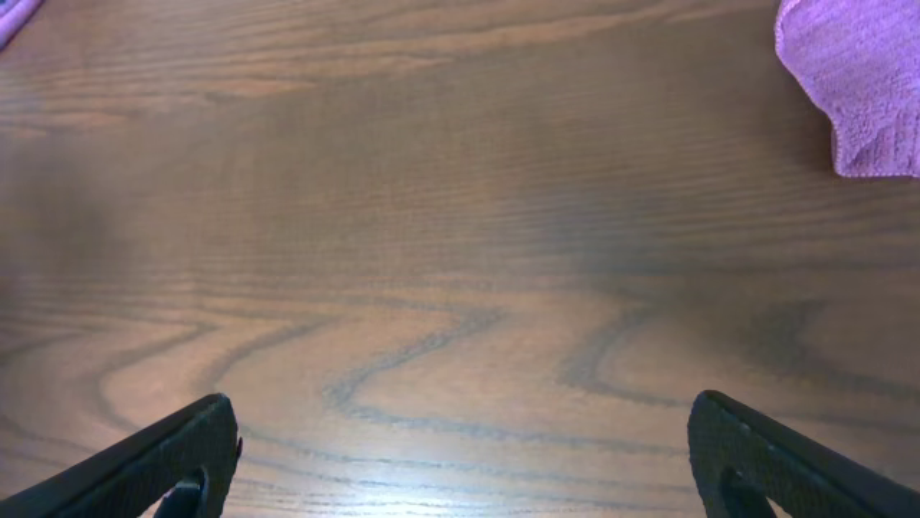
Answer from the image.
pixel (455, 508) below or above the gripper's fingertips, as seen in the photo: Below.
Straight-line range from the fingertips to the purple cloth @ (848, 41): 29.5 cm.
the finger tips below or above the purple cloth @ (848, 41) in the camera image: Below.
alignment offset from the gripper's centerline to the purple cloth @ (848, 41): Right: 20.6 cm, up: 7.4 cm.
